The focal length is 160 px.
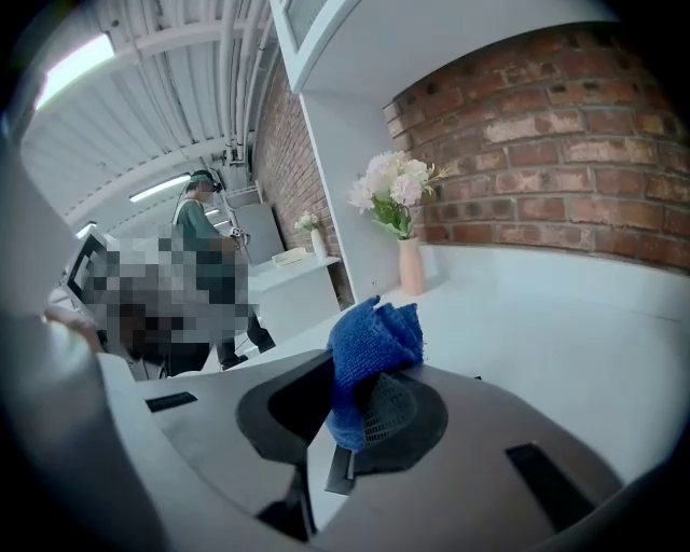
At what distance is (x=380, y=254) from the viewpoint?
39.8cm

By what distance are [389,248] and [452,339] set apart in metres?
0.26

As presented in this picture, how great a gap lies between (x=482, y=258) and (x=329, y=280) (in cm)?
80.4

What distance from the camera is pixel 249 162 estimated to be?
105.16 inches

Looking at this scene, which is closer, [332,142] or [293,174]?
[332,142]

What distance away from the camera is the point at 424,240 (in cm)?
51.2

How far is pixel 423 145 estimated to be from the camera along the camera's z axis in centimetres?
37.3

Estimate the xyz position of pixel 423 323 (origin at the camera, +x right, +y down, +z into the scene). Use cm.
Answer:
(13.5, 9.4, 26.7)

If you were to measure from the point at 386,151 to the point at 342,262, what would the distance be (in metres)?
0.74

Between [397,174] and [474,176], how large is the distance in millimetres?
257

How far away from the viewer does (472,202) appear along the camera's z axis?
0.34m

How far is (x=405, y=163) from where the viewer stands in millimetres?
220

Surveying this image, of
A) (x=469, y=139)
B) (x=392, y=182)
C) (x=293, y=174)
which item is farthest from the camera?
(x=293, y=174)

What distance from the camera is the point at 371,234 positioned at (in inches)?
14.76

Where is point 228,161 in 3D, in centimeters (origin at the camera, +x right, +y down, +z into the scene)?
(-222.5, -205.9, 230.4)

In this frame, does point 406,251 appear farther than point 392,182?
Yes

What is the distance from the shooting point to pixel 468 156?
0.29 meters

